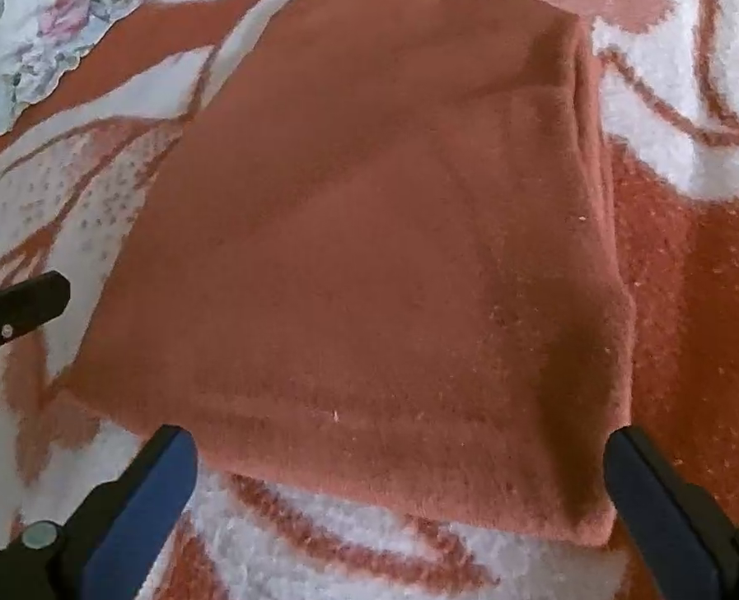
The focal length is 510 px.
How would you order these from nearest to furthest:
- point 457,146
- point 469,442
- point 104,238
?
1. point 469,442
2. point 457,146
3. point 104,238

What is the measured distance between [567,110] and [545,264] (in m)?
0.08

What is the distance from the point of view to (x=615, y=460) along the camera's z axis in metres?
0.10

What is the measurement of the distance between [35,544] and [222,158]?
0.696 ft

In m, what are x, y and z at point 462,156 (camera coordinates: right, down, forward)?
(0.038, -0.059, 0.202)

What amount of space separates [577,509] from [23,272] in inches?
15.15

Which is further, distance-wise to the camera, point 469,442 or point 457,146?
point 457,146

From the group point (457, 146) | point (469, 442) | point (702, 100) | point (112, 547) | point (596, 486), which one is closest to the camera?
point (112, 547)

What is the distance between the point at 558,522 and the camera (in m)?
0.14

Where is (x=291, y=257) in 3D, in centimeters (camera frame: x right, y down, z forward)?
(-3.1, -1.7, 20.0)

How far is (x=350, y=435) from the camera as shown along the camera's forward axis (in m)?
0.17

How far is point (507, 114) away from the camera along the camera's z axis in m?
0.21

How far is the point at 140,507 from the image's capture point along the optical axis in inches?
3.29

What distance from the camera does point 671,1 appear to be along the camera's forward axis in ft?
0.86

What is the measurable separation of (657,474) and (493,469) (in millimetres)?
73

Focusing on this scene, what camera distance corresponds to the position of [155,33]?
44.3cm

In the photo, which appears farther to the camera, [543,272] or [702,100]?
[702,100]

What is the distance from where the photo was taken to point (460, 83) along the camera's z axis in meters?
0.24

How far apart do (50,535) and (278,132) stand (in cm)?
21.7

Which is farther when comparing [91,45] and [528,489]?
[91,45]

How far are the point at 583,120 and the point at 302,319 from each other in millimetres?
149

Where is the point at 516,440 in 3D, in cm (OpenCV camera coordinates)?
(4.6, 4.5, 15.3)

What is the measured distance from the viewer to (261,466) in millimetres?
178
